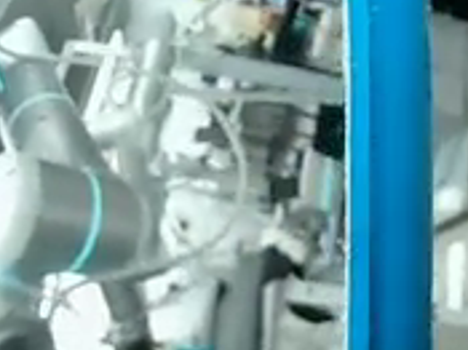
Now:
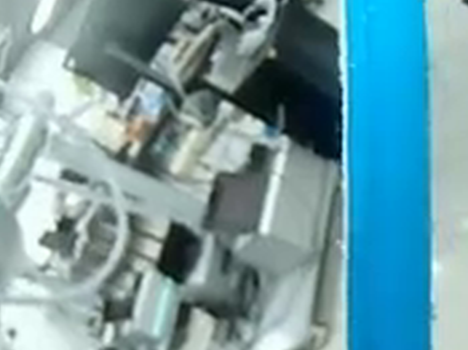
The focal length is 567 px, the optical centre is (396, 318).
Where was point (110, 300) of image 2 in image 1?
[275, 180]
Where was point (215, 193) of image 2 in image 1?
hidden
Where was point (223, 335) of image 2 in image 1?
hidden
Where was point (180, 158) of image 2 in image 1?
[318, 41]
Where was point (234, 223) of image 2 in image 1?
hidden
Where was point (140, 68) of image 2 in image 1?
out of view
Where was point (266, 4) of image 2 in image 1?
out of view
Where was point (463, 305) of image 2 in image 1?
out of view
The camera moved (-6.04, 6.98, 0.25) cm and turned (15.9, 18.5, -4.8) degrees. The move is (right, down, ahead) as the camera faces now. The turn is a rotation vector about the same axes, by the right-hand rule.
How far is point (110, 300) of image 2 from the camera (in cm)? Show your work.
Match in image 1: (275, 180)
Lens distortion: too large to triangulate
Estimated depth ≈ 348.4 cm
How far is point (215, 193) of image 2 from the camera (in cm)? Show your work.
Match in image 1: hidden, so can't triangulate
Estimated depth ≈ 186.6 cm
